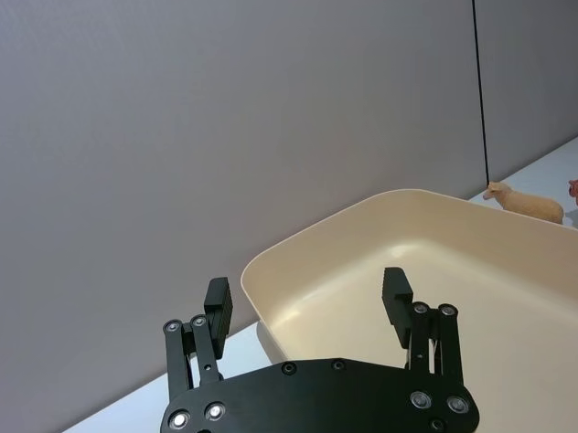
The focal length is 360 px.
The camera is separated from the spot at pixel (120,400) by 36.1 cm.
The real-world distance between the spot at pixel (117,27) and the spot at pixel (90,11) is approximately 2.0 cm.
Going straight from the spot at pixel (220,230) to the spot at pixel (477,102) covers 41.4 cm.
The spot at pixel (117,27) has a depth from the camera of 28.2 cm.
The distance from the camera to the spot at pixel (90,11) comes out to 27.1 cm.
